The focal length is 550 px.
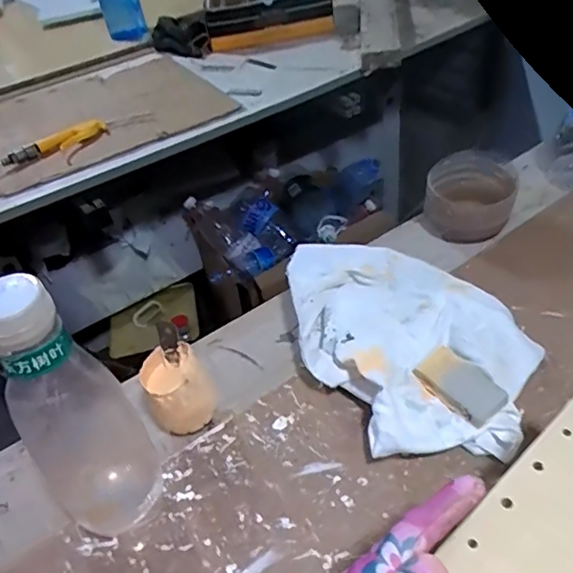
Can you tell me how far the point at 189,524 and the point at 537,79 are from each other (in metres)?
1.218

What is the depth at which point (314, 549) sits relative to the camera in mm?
411

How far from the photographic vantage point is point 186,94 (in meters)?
1.211

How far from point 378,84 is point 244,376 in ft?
4.638

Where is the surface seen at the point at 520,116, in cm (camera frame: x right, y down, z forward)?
(54.6, -39.6, 128.8)

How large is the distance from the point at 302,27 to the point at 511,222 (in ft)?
3.015

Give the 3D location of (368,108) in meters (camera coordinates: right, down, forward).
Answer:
(0.262, -0.566, 1.756)

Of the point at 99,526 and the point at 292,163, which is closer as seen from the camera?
the point at 99,526

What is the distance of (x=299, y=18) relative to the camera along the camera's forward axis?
137.1 cm

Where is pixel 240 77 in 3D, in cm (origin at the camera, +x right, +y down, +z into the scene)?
(-10.7, -48.5, 128.3)

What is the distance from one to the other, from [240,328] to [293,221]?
36.02 inches

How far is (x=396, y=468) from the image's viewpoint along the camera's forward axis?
1.495ft

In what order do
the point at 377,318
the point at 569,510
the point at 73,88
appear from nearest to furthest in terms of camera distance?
the point at 569,510, the point at 377,318, the point at 73,88

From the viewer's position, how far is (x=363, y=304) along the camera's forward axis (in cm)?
56.4

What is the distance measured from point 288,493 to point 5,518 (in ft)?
0.793

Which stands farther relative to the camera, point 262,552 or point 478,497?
point 262,552

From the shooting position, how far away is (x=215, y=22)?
4.435 feet

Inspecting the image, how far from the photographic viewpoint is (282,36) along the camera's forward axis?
1377mm

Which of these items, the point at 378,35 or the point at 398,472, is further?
the point at 378,35

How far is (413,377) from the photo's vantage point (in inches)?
19.27

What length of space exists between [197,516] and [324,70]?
3.454ft

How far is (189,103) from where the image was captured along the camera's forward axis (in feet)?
3.831

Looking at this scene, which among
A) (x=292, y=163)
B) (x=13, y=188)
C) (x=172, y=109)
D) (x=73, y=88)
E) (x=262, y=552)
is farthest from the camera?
(x=292, y=163)
